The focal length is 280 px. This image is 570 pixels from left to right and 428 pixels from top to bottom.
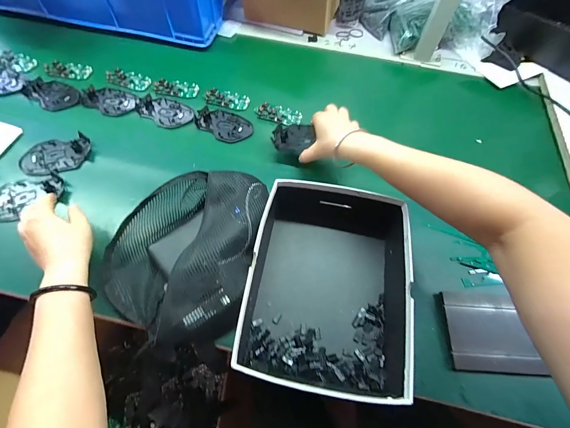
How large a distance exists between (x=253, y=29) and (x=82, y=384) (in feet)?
2.623

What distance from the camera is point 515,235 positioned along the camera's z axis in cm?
26.7

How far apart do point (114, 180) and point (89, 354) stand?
0.309 m

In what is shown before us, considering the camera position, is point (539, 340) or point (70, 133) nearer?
point (539, 340)

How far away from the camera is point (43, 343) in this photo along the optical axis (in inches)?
11.54

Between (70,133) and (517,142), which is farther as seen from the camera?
(517,142)

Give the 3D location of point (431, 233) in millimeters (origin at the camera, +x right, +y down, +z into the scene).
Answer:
(242, 33, 469)

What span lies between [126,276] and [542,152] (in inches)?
33.19

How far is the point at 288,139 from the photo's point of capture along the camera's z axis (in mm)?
522

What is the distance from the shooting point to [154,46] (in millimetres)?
737

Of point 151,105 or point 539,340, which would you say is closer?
point 539,340

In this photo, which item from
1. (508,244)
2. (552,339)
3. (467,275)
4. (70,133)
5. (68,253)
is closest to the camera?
(552,339)

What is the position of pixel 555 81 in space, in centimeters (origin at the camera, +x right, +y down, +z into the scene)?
(66.1, -32.4, 69.5)

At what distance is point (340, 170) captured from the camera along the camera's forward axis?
0.538m

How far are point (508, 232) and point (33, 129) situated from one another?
2.478 ft

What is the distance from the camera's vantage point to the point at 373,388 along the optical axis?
34.8 cm

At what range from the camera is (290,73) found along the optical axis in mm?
790

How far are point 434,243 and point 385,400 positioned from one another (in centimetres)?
26.3

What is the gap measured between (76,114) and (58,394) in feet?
1.678

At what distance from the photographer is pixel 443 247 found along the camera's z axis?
0.461m

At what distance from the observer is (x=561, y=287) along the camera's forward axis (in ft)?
0.760

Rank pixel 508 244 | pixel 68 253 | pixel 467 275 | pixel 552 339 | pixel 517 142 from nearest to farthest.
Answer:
pixel 552 339 < pixel 508 244 < pixel 68 253 < pixel 467 275 < pixel 517 142

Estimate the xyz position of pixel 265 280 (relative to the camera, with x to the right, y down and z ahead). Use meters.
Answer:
(-0.029, 0.099, 0.425)
